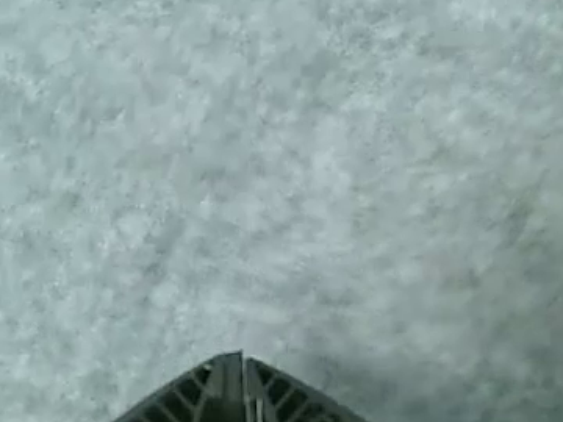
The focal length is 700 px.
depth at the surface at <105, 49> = 19.8cm
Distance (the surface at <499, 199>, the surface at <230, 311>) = 7.5cm
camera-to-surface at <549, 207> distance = 18.2cm
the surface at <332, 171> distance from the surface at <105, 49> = 7.2cm
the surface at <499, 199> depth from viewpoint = 18.2cm
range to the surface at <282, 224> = 17.9cm
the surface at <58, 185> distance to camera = 18.2cm
